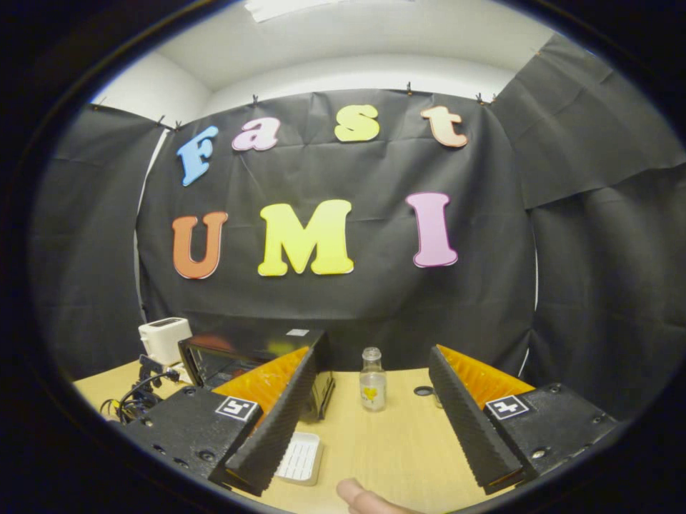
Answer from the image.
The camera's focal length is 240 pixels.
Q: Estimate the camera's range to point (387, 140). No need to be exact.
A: 85 centimeters
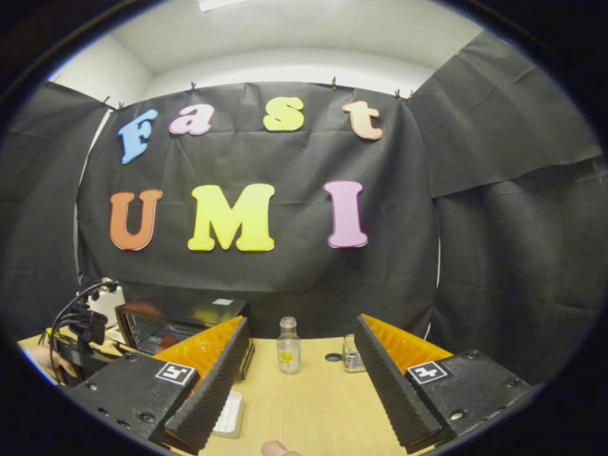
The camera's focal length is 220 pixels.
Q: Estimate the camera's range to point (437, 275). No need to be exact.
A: 83 centimeters
